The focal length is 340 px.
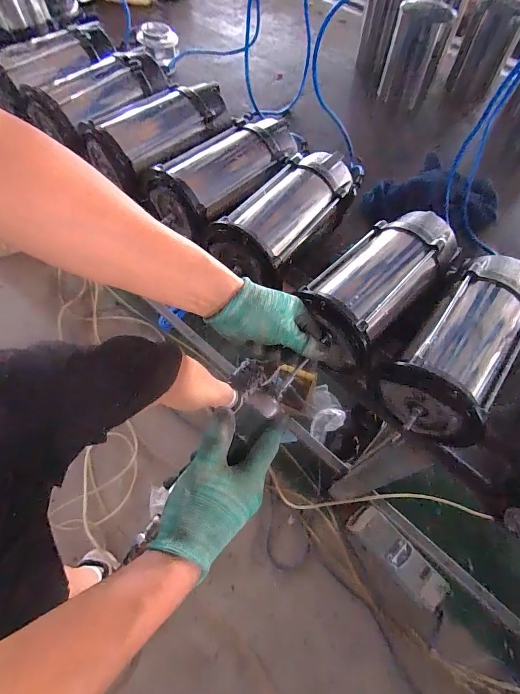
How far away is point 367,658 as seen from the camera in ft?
3.230

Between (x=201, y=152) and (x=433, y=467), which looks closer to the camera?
(x=201, y=152)

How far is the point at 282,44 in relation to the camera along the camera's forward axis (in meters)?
1.032

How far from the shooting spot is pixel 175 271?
1.160 ft

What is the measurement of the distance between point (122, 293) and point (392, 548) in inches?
55.53

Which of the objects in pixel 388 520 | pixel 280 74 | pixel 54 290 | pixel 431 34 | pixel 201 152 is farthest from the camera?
pixel 54 290

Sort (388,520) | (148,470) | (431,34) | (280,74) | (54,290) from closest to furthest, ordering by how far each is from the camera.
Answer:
1. (431,34)
2. (280,74)
3. (388,520)
4. (148,470)
5. (54,290)

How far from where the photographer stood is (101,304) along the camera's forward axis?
155.8 centimetres

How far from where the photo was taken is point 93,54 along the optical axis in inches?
29.45

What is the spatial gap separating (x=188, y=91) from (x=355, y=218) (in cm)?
38.2

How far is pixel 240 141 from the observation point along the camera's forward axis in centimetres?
57.9

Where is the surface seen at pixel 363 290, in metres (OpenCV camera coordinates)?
(0.144, -0.076, 0.464)

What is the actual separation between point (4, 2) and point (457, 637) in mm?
1949

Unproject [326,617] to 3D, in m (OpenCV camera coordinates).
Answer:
(0.202, 0.817, 0.992)

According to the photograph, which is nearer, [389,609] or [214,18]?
[389,609]

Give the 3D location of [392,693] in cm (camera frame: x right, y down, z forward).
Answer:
(39.4, 102.6, 95.5)

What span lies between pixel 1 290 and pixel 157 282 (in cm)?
176.3

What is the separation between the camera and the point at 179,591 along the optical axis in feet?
0.877

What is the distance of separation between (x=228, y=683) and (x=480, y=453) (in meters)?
0.987

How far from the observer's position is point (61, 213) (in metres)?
0.307

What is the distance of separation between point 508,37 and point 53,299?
1.885 meters

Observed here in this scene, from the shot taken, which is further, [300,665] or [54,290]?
[54,290]

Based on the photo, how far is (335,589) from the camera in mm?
1023
